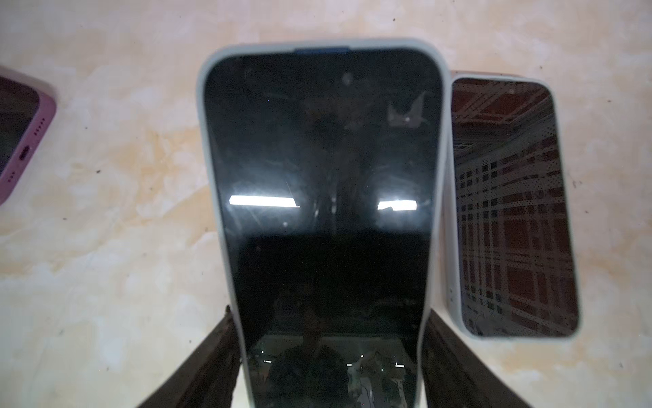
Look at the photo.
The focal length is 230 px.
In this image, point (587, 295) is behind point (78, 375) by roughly 2.2 cm.
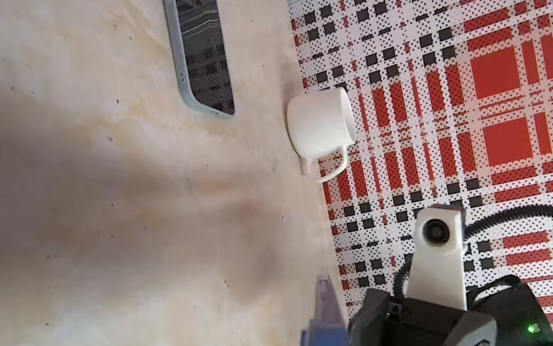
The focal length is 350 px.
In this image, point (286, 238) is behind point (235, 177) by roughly 7.6 cm.
